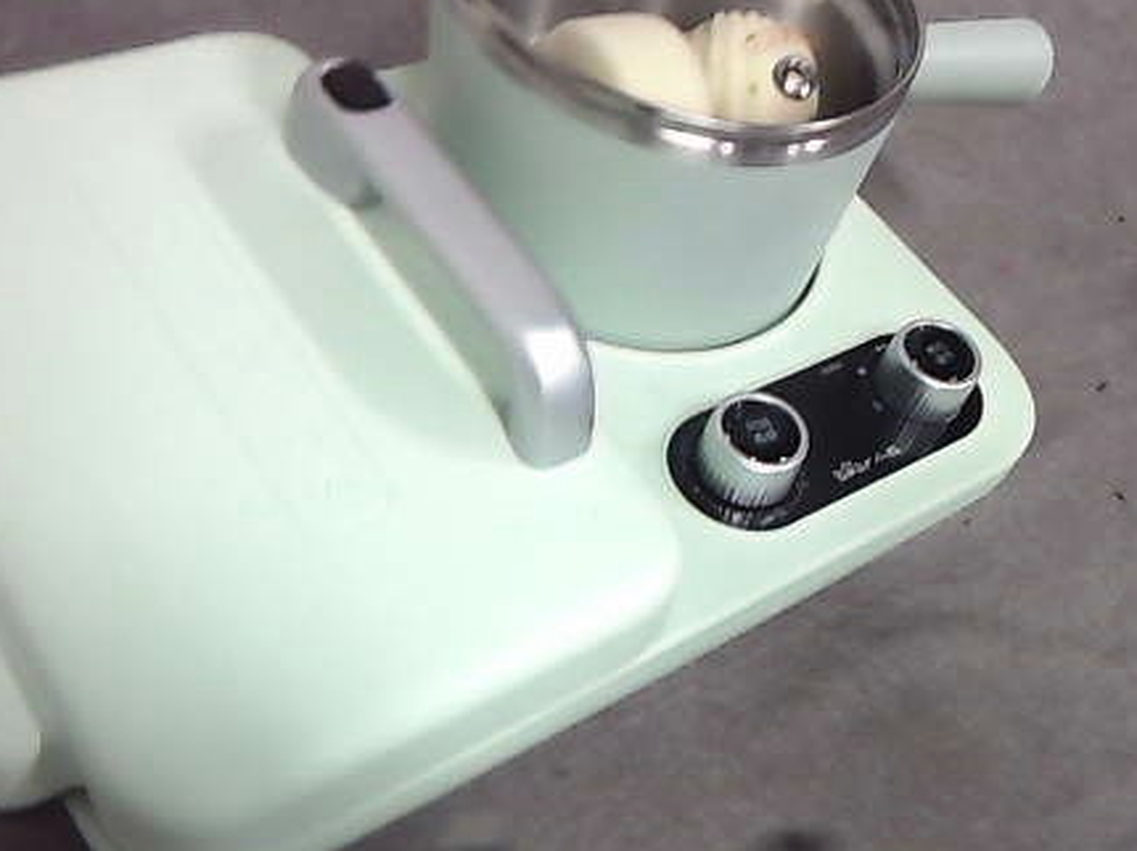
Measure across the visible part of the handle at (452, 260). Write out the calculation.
Physical span ~ 13.5 cm
Edges: (308, 69), (588, 441)
Span in pixels = sqrt((588 - 308)**2 + (441 - 69)**2) = 466 px
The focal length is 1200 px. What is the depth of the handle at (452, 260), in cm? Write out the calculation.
Distance = focal length * physical span / span in pixels = 1200 * 13.5 / 466 = 34.8 cm
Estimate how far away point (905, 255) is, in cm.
47.0
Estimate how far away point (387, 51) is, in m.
0.55
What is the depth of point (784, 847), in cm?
38.8
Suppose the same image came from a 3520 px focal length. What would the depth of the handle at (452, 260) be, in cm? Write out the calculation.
Distance = focal length * physical span / span in pixels = 3520 * 13.5 / 466 = 102.0 cm
